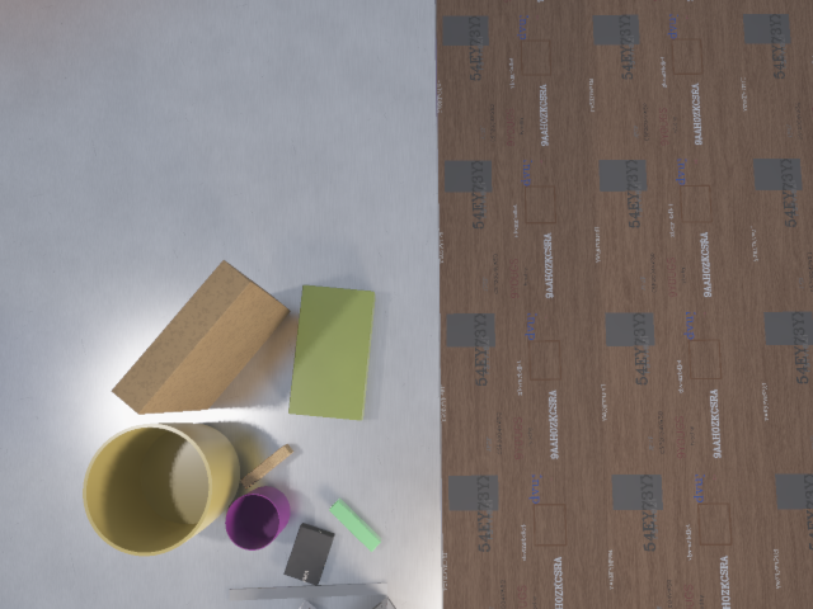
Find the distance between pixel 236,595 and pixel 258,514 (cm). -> 9.2
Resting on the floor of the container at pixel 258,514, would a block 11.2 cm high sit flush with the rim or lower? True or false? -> False
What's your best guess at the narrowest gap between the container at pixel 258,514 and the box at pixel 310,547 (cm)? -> 1.6
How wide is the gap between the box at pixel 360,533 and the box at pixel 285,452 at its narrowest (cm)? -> 7.5
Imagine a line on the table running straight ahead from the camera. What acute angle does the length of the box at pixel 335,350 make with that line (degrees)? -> 7
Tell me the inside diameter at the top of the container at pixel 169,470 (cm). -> 11.9
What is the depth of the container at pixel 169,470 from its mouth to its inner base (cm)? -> 13.1
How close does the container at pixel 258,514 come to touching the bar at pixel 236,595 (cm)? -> 5.5
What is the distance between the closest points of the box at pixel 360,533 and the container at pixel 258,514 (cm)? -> 4.6
